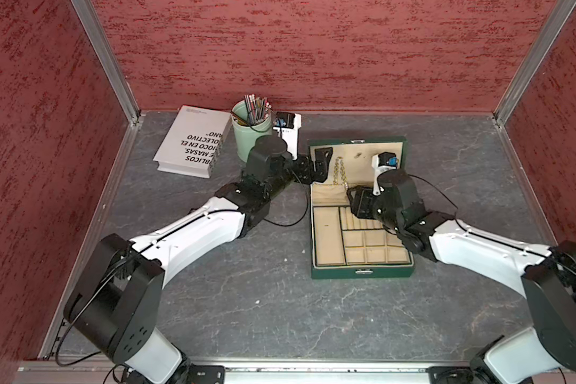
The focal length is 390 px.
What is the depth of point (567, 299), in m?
0.452
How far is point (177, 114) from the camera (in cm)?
117.1
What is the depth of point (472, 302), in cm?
86.6
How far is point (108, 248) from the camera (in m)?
0.466
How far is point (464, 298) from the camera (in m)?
0.870
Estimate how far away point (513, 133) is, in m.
1.222
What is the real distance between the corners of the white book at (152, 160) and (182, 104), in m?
0.210
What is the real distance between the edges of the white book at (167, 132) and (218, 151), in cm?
16.4
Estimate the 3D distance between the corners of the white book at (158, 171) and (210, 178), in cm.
15.6
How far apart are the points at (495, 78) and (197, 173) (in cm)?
92.5
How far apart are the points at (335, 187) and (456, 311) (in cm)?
38.4
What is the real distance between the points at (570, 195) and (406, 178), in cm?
55.5
